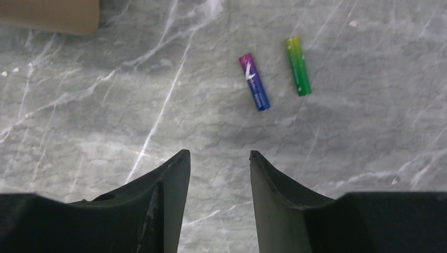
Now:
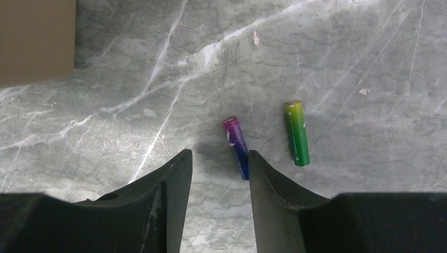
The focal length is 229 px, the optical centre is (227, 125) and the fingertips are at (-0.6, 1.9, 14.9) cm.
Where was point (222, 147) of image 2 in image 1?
[232, 88]
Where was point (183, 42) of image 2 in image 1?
out of view
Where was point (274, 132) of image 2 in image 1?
[277, 69]
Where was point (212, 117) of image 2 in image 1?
[221, 60]
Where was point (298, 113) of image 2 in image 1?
[296, 46]
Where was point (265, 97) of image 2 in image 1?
[267, 38]
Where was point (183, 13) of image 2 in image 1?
out of view
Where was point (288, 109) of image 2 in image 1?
[287, 43]
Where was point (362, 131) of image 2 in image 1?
[356, 61]
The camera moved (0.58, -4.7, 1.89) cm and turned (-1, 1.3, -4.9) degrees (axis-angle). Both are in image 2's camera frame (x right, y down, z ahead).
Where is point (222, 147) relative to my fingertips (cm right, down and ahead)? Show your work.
Match in image 1: (232, 88)
Lens distortion: small
Without the rotation = (232, 88) rotated by (1, -1.3, 4.9) degrees = (230, 84)
Disparity in y = 84 - 147 = -63 px
Pixels from centre = 84 - 125 = -41 px
Depth = (focal length * move down - pixels from centre * move ahead) / disparity = (229 * (-4.7) - (-41) * 1.89) / (-63) = (-1076.3 - (-77.49)) / (-63) = -998.81 / (-63) = 15.9 cm
Right of the camera = (x - centre x) * depth / focal length = (222 - 227) * 15.9 / 229 = -0.3 cm
Down from the camera = (y - centre y) * depth / focal length = (147 - 125) * 15.9 / 229 = 1.5 cm
From the fingertips = (right, down, depth) - fingertips = (-0.3, 1.5, 15.9) - (-0.6, 1.9, 14.9) = (0.3, -0.4, 1.0) cm
If I closed now, would that point be between the fingertips? maybe
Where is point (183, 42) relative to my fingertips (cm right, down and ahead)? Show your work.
Match in image 1: out of view, so can't triangulate
Depth ~ 14.3 cm
Right of the camera = (x - centre x) * depth / focal length = (183 - 227) * 14.3 / 229 = -2.7 cm
Down from the camera = (y - centre y) * depth / focal length = (42 - 125) * 14.3 / 229 = -5.2 cm
From the fingertips = (right, down, depth) - fingertips = (-2.7, -5.2, 14.3) - (-0.6, 1.9, 14.9) = (-2.1, -7.1, -0.6) cm
If I closed now, would that point be between the fingertips? no
